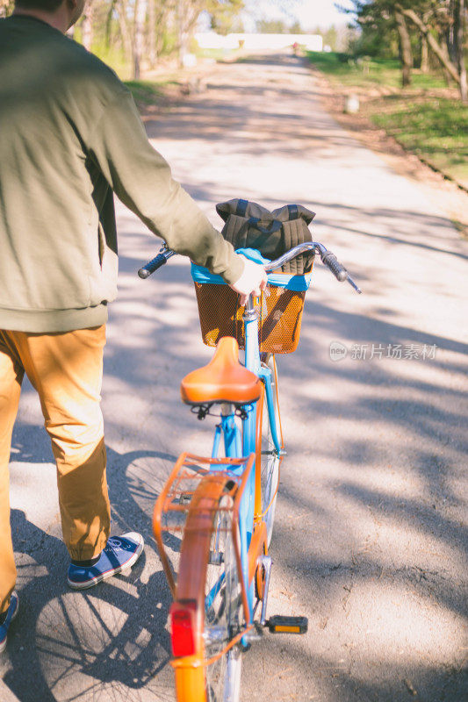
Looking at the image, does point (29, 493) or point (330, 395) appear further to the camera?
point (330, 395)

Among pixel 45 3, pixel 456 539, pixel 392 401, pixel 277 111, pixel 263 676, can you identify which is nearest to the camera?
pixel 45 3

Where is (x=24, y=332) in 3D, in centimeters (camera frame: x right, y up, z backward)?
(-71, 6, -205)

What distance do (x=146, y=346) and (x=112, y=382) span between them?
614 mm

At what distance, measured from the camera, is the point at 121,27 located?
35.2m

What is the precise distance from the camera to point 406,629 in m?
2.49

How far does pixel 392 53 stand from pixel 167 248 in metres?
55.5

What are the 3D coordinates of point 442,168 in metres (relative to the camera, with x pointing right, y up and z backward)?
(4.27, 3.74, -12.33)

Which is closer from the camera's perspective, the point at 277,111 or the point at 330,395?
the point at 330,395

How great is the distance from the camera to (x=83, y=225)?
1980 millimetres

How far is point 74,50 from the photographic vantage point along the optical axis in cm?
182

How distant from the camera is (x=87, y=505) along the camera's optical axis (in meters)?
2.44

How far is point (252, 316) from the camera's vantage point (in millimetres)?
2277

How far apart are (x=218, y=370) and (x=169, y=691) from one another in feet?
4.15

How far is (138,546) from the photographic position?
2.83 m

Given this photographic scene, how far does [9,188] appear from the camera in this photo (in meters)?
1.88

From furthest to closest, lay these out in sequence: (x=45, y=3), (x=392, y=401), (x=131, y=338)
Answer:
(x=131, y=338)
(x=392, y=401)
(x=45, y=3)

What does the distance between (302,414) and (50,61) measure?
112 inches

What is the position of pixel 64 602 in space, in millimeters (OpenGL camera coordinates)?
(-725, -1076, -2582)

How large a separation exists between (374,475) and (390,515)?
0.36 metres

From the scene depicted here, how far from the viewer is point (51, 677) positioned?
2.25 meters

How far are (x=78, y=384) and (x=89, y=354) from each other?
0.39ft
